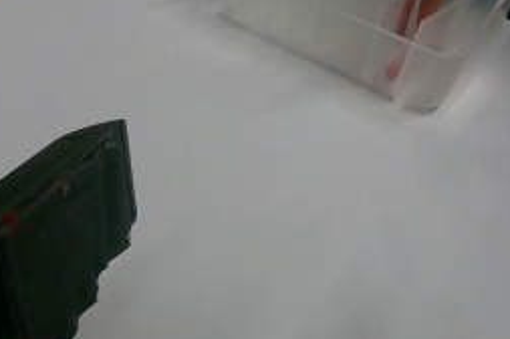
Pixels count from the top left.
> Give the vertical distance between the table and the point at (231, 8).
16 mm
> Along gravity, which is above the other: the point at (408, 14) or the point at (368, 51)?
The point at (408, 14)
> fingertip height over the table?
96 mm
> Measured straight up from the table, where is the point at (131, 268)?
0 mm
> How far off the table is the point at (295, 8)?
40 mm
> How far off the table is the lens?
166 mm
